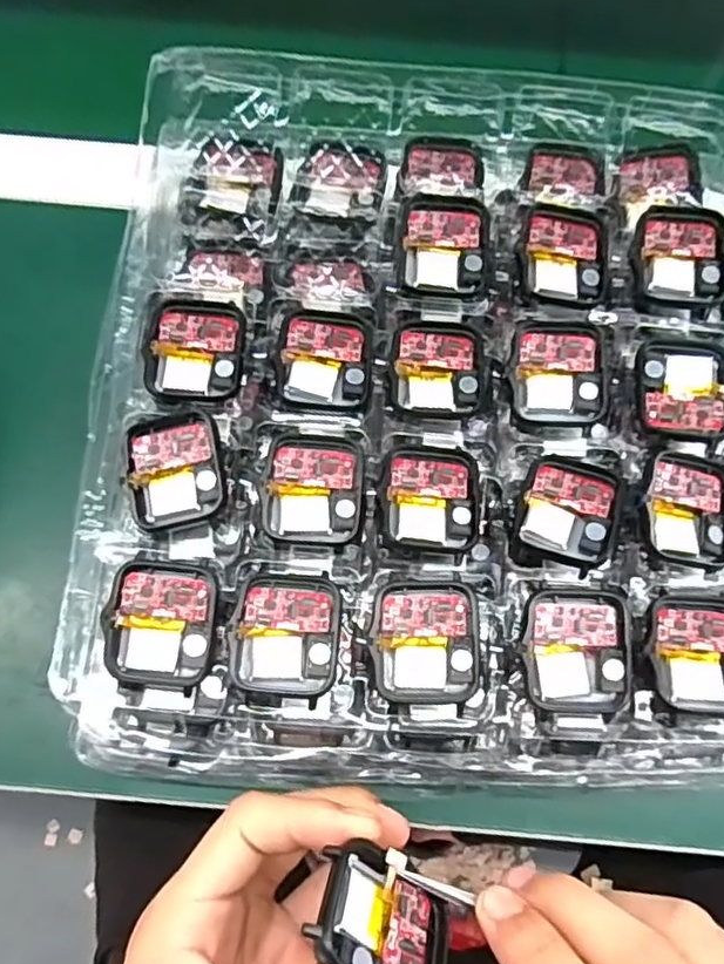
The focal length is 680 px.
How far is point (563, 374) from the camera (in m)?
0.270
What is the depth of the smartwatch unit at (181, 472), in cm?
25.6
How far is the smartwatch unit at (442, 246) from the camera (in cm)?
28.8
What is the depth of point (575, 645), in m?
0.238
